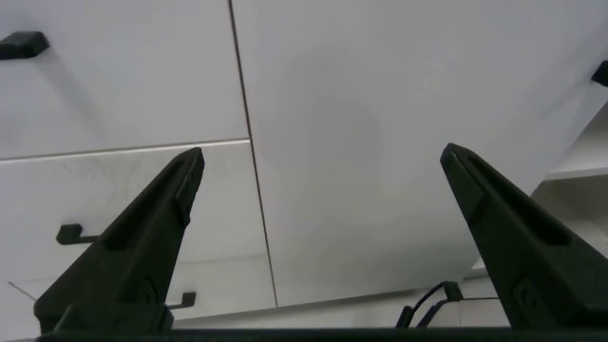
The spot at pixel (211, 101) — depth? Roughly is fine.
279 mm
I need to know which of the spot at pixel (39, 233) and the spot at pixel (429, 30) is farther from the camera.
the spot at pixel (39, 233)
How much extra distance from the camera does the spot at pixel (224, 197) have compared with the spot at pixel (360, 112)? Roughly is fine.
57 mm
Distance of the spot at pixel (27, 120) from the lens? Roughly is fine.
271 mm
